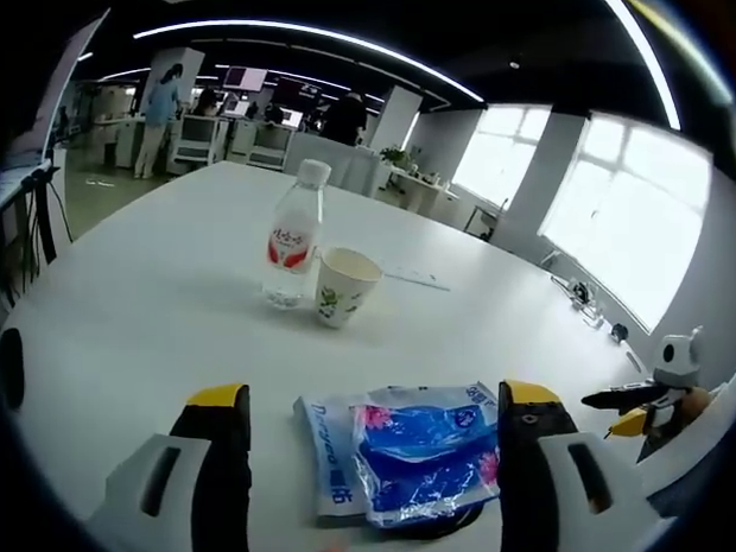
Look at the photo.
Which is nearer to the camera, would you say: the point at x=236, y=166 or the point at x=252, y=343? the point at x=252, y=343
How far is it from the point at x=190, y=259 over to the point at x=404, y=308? 0.340 metres
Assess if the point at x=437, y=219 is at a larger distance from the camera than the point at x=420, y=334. yes
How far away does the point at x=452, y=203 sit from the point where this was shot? 3.283 metres
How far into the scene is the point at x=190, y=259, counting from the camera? 0.298 metres
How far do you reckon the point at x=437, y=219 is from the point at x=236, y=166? 2.992 metres
